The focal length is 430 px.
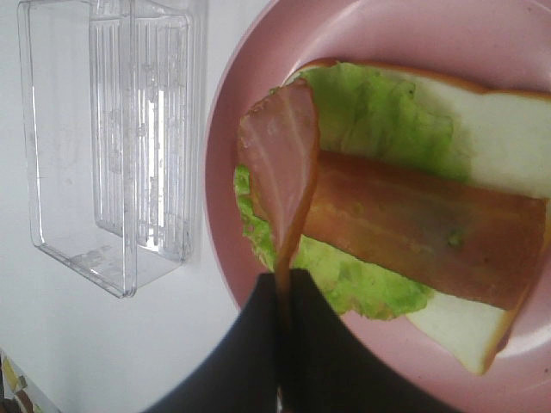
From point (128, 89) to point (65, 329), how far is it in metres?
0.28

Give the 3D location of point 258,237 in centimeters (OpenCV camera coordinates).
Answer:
(-0.9, 2.4, 22.1)

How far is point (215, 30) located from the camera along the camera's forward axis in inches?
10.16

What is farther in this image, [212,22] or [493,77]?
[212,22]

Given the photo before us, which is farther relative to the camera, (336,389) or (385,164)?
(385,164)

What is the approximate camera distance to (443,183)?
0.519 feet

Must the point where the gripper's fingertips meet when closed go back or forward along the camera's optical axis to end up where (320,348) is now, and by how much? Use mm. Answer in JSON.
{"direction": "back", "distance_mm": 42}

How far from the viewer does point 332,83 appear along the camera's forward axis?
185 mm

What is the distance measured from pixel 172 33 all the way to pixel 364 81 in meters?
0.16

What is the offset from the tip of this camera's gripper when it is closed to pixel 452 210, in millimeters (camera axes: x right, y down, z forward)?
(64, -24, 36)

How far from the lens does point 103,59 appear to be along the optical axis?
33.5 cm

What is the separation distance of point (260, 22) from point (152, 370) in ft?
0.95

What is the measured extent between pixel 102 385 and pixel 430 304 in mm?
362

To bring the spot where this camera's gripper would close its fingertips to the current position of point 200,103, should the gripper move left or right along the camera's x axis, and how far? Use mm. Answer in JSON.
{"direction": "left", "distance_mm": 49}

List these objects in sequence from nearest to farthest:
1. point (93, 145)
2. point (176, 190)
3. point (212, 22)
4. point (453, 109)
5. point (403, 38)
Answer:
1. point (453, 109)
2. point (403, 38)
3. point (212, 22)
4. point (176, 190)
5. point (93, 145)

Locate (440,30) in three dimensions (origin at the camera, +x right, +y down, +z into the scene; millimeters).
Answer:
(65, -64, 172)

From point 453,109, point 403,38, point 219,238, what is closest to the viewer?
point 453,109

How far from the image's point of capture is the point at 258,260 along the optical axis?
240 mm

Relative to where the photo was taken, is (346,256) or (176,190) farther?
(176,190)

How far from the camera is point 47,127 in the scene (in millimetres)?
369

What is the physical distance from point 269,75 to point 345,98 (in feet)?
0.17

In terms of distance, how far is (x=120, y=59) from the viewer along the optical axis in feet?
1.04

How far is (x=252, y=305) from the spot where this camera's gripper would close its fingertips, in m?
0.03

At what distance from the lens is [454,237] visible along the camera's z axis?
0.16 m

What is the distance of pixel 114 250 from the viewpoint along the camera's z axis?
0.34m

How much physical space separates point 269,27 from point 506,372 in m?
0.18

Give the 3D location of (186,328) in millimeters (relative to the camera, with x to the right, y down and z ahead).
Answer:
(-66, 101, 317)
